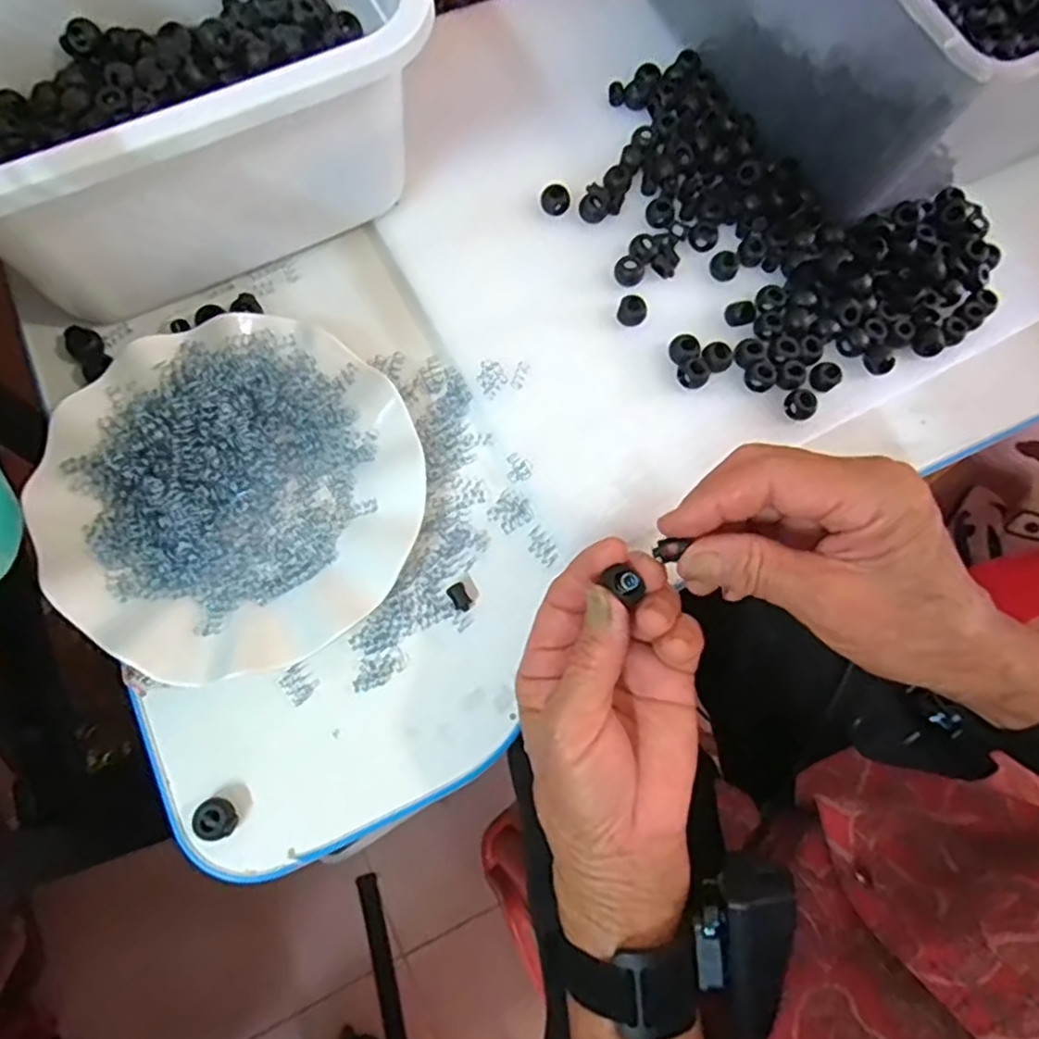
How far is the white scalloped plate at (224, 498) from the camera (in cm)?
34.7
